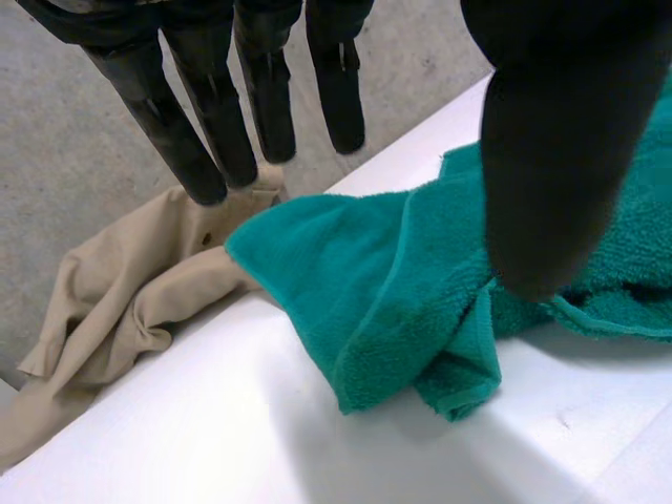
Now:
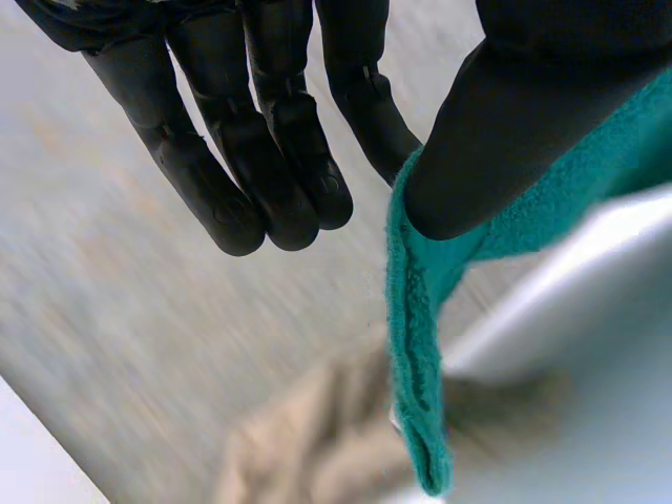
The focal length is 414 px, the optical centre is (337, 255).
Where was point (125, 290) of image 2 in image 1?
out of view
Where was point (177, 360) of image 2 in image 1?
[0, 181]
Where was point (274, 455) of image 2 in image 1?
[101, 272]
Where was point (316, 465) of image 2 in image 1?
[143, 283]
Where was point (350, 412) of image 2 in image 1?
[188, 242]
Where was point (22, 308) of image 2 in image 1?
out of view
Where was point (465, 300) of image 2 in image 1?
[325, 156]
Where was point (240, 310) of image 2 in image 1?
[77, 134]
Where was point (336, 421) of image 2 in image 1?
[172, 249]
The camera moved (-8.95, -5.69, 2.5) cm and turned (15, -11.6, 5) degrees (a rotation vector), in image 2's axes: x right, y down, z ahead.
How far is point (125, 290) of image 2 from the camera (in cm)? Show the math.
Same point in image 1: out of view, so can't triangulate
Estimated depth ≈ 54.0 cm
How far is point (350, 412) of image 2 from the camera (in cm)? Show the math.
Same point in image 1: (188, 242)
Lens distortion: small
With the camera's turn undone = (188, 242) rotated by (-15, 11.6, -5) degrees = (279, 360)
Disparity in x = 279 - 350 = -71 px
Pixels from centre = 279 - 337 = -58 px
Depth = (focal length · move right - pixels from centre · move ahead) / disparity = (414 · (-8.95) - (-58) · 2.5) / (-71) = (-3705.3 - (-145)) / (-71) = -3560.3 / (-71) = 50.1 cm
